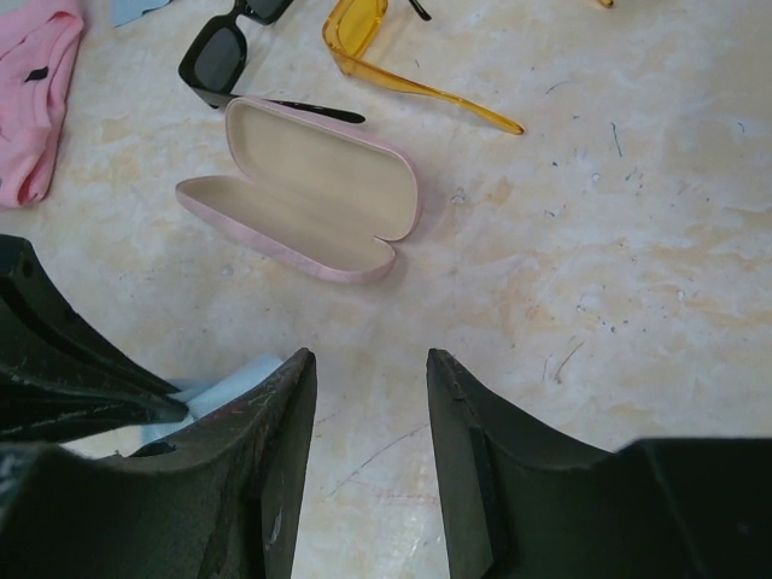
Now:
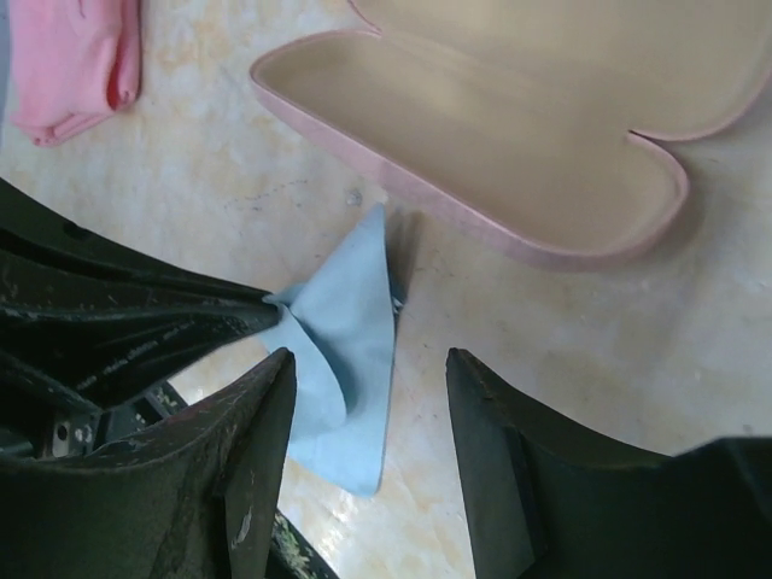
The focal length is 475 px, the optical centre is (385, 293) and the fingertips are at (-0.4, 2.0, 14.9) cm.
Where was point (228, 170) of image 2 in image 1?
[127, 253]
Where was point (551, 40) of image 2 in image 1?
[339, 194]
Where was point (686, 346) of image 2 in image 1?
[401, 334]
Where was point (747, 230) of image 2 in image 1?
[423, 280]
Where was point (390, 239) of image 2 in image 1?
[249, 294]
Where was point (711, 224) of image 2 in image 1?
[409, 277]
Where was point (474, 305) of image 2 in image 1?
[300, 327]
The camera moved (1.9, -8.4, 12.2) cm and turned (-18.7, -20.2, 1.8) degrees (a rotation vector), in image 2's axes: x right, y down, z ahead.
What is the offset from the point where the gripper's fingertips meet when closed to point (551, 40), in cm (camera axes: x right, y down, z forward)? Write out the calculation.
Match in image 1: (339, 194)
Lens distortion: too large to triangulate
Depth: about 16.0 cm
Right of the camera = (x - centre x) * depth / focal length = (551 - 385) * 16.0 / 475 = 5.6 cm
Down from the camera = (y - centre y) * depth / focal length = (40 - 293) * 16.0 / 475 = -8.5 cm
From the fingertips = (right, down, depth) - fingertips = (5.6, -8.5, 16.0) - (-0.4, 2.0, 14.9) = (6.0, -10.5, 1.1) cm
Would the fingertips close on that exact spot? no
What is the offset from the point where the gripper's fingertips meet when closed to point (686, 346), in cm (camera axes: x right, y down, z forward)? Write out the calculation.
Match in image 1: (401, 334)
Lens distortion: small
With the camera's turn undone = (401, 334) rotated by (18.7, 20.2, -1.8) degrees = (582, 168)
Disparity in y = 168 - 346 = -178 px
Pixels from centre = 168 - 293 = -125 px
Depth = (focal length * move down - pixels from centre * move ahead) / disparity = (475 * (-8.4) - (-125) * 12.2) / (-178) = (-3990 - (-1525)) / (-178) = -2465 / (-178) = 13.8 cm
Right of the camera = (x - centre x) * depth / focal length = (686 - 385) * 13.8 / 475 = 8.7 cm
Down from the camera = (y - centre y) * depth / focal length = (346 - 293) * 13.8 / 475 = 1.5 cm
From the fingertips = (right, down, depth) - fingertips = (8.7, 1.5, 13.8) - (-0.4, 2.0, 14.9) = (9.1, -0.5, -1.1) cm
Would the fingertips close on that exact spot? no
